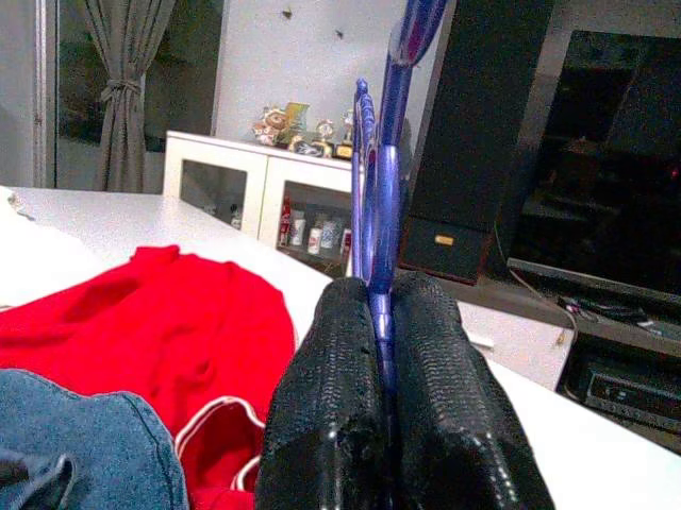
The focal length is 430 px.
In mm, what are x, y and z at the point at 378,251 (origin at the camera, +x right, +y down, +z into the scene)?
(8, 0, 89)

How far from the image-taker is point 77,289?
46.0cm

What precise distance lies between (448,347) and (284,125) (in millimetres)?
1544

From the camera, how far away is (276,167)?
1.25 metres

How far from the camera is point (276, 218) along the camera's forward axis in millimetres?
1278

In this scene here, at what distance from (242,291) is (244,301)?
1.03 inches

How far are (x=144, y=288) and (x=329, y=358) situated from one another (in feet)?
1.64

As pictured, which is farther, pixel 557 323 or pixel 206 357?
pixel 557 323

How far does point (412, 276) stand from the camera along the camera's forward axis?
0.09 m

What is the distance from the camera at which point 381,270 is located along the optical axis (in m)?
0.09

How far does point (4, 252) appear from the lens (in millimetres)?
526

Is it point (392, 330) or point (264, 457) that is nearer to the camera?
point (264, 457)

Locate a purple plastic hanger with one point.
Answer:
(385, 190)

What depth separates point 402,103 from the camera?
0.09 m

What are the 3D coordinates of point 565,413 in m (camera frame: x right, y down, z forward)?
(0.249, 0.181, 0.464)

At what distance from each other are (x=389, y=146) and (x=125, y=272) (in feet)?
1.69

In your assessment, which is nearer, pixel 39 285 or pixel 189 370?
pixel 189 370

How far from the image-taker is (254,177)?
4.188ft
